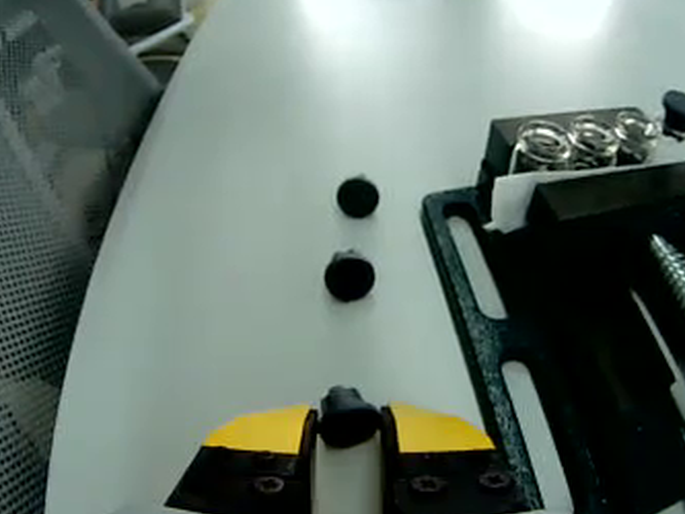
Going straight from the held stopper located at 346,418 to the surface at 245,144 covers 17 cm.
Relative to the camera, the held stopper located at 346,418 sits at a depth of 12 cm.
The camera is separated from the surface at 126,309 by 17 cm.
